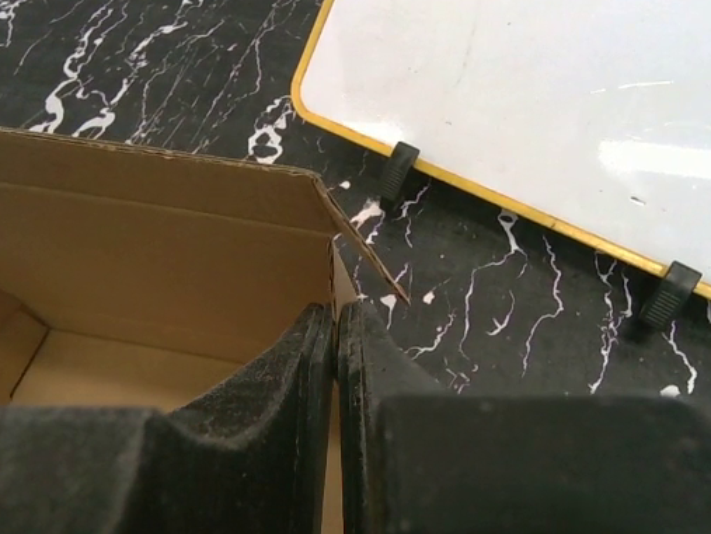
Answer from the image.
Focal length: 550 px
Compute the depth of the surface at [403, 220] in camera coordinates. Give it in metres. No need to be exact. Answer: 0.32 metres
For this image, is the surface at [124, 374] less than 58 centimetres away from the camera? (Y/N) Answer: Y
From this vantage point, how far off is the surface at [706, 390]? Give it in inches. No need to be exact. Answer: 10 inches
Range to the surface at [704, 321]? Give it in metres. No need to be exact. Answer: 0.27 metres
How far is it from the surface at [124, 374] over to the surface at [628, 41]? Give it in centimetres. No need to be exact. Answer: 30 centimetres
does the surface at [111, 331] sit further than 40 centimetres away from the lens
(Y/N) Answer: N
